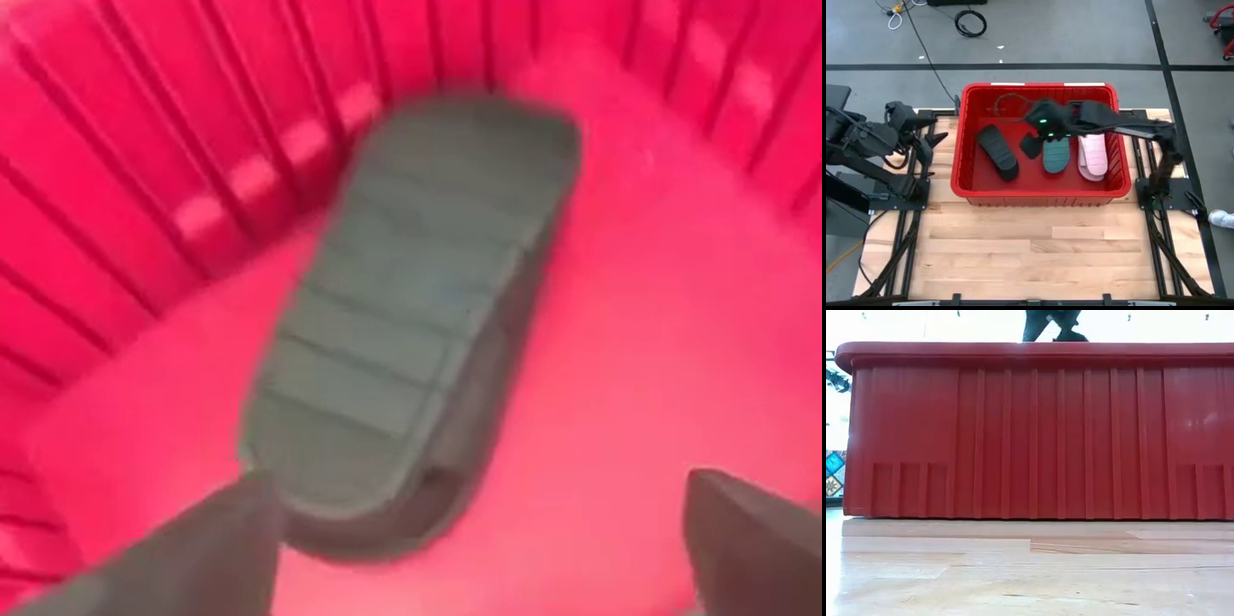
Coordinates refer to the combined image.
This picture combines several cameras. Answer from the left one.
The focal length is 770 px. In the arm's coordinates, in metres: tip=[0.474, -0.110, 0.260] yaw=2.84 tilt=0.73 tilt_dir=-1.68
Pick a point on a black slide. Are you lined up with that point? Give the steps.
Black slide: pixel (408, 308)
Going straight down, the gripper lands at: (545, 597)
Error right in the image ≈ -0.046 m
Error up in the image ≈ 0.106 m
Image right, in the arm's axes = (cos(yaw), sin(yaw)) = (cos(2.84), sin(2.84)) = (-0.955, 0.297)
Image up, in the arm's axes = (-sin(yaw), cos(yaw)) = (-0.297, -0.955)
Move = error right · image right + error up · image up = -0.046 · (-0.955, 0.297) + 0.106 · (-0.297, -0.955) = (0.012, -0.115) m
Goal = tip + move = (0.474, -0.110) + (0.012, -0.115) = (0.486, -0.225) m
Length of the move = √(0.012² + (-0.115)²) = 0.116 m
Lined up (within 0.02 m)? 0.116 ≥ 0.02, so no
